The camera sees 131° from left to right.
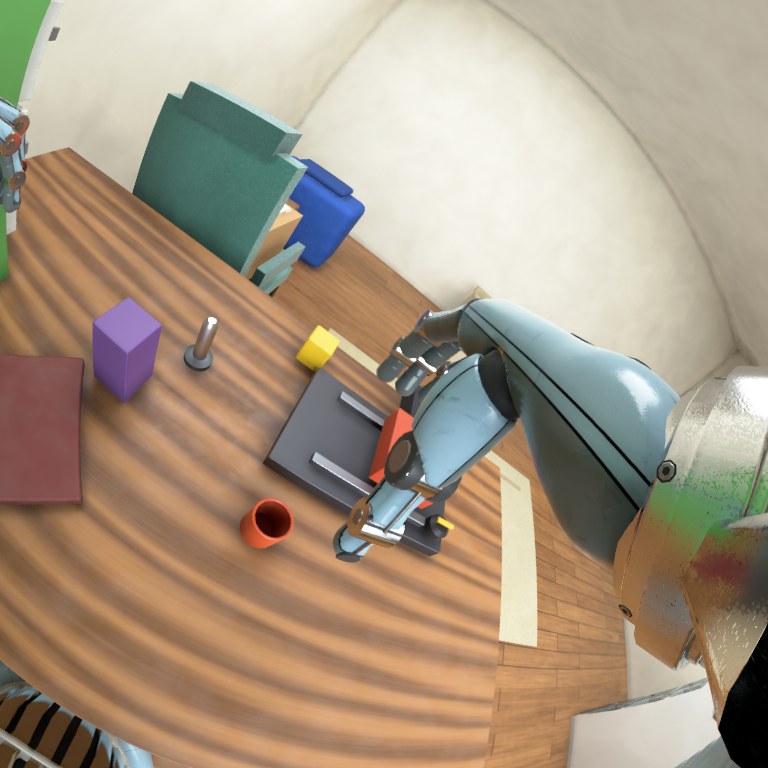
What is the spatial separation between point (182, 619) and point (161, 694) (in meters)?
0.091

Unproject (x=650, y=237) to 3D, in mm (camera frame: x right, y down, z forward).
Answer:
(2528, -1390, 2276)

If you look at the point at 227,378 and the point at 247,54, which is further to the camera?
the point at 247,54

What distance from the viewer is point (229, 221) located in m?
0.628

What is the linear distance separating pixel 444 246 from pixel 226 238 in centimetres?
256.7

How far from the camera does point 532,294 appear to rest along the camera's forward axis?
2.956 meters

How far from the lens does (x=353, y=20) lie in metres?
1.428

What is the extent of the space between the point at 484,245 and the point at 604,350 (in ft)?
10.179

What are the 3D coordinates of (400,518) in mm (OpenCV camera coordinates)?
(7, 55, 130)

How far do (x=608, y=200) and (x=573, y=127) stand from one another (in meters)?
0.722

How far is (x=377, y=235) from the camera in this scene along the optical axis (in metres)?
2.925

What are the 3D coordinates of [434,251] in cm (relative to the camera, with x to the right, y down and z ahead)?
(46.5, -122.1, 291.8)

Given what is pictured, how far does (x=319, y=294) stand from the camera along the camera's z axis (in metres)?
2.080

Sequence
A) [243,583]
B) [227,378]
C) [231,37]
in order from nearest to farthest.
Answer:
[243,583], [227,378], [231,37]

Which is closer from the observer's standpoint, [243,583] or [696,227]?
[243,583]

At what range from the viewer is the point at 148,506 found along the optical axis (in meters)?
0.287

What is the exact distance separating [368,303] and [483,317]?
92.67 inches

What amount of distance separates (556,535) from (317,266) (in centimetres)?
270.6

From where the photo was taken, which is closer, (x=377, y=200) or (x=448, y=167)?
(x=448, y=167)

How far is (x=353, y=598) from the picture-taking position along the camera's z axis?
0.374 meters

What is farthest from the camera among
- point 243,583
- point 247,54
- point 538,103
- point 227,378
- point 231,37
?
point 538,103

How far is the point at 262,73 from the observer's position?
4.483 feet

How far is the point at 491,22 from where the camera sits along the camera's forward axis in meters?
1.485
